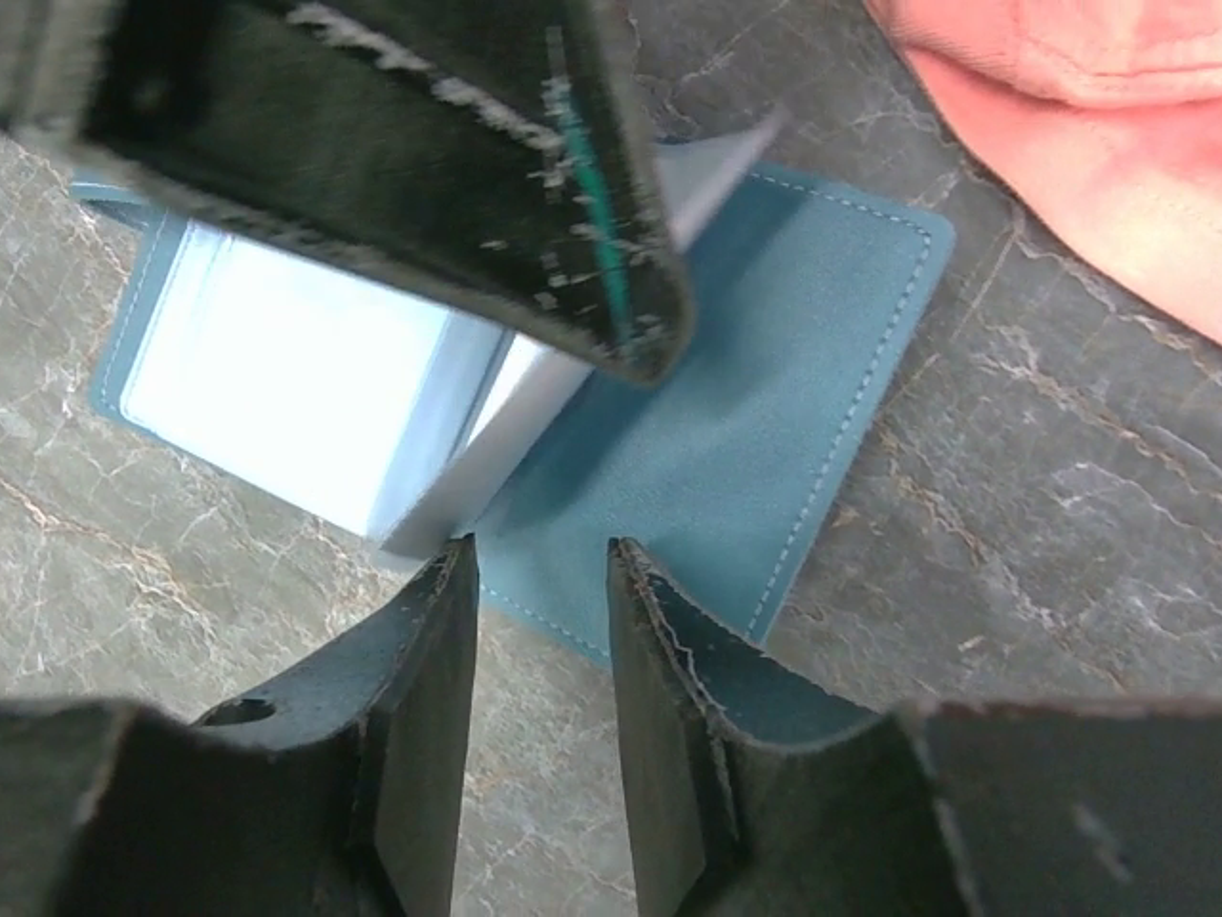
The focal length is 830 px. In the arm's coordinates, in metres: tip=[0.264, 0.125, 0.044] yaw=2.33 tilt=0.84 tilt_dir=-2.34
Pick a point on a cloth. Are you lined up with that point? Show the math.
Cloth: pixel (1158, 113)
Spot straight below the gripper: (549, 532)
Gap right in the image ≈ 0.117 m
Gap up in the image ≈ 0.082 m
Image right, in the arm's axes = (cos(yaw), sin(yaw)) = (cos(2.33), sin(2.33)) = (-0.688, 0.725)
Image up, in the arm's axes = (-sin(yaw), cos(yaw)) = (-0.725, -0.688)
Move = gap right × image right + gap up × image up = 0.117 × (-0.688, 0.725) + 0.082 × (-0.725, -0.688) = (-0.140, 0.028) m
Target = tip + move = (0.264, 0.125) + (-0.140, 0.028) = (0.124, 0.153) m
Distance to move = √((-0.140)² + 0.028²) = 0.143 m
Lined up (within 0.02 m)? 0.143 ≥ 0.02, so no
